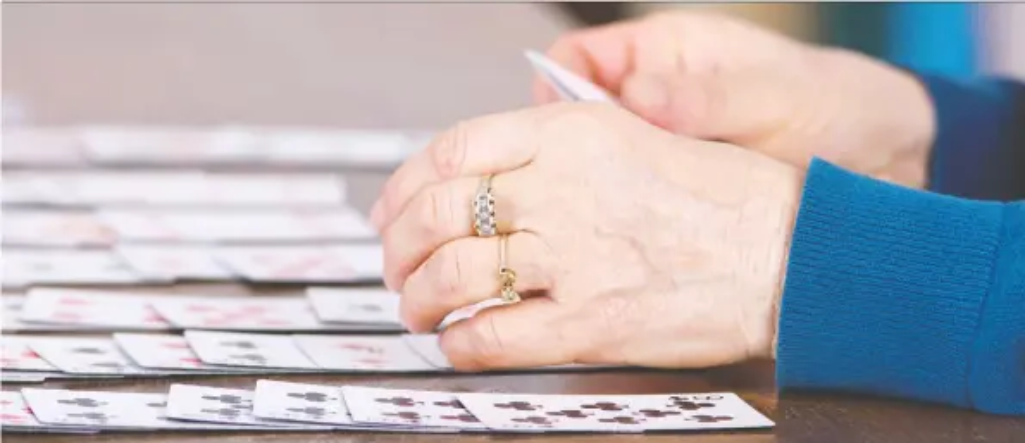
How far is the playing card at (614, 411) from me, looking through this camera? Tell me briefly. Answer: 29.4in or so.
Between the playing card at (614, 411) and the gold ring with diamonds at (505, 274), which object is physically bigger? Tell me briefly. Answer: Probably the playing card.
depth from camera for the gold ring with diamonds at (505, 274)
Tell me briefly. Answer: Looks like 31.7in.
